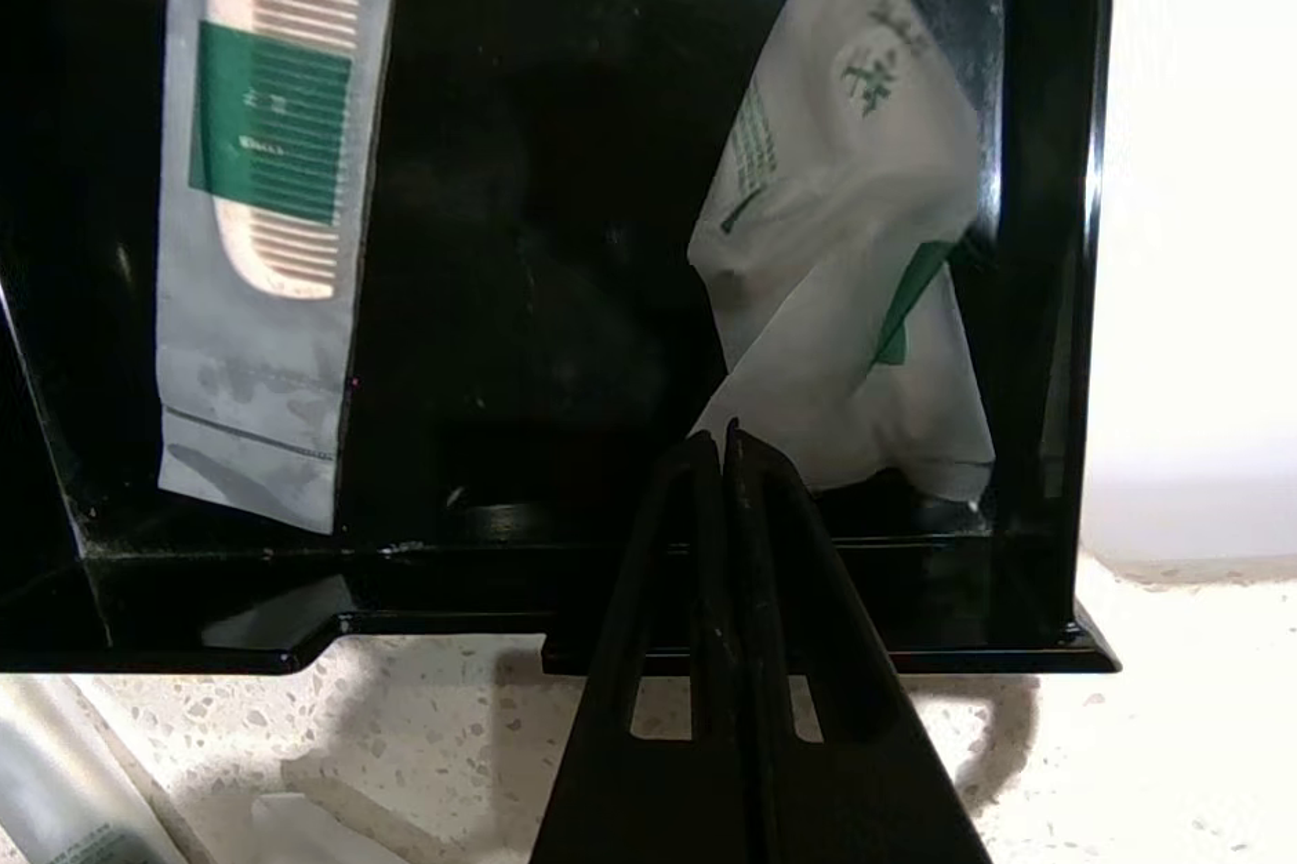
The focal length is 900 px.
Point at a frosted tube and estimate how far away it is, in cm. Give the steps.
Location: (73, 815)
Opposite edges: (21, 854), (128, 775)
Size in pixels = √((128 - 21)² + (854 - 775)²) = 133 px
True size ≈ 3.1 cm
Depth = focal length × true size / size in pixels = 900 × 3.1 / 133 = 21.0 cm
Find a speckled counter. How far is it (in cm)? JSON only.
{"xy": [1212, 773], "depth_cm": 18.0}
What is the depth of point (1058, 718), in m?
0.183
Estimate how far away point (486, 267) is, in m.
0.166
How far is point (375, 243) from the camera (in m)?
0.166
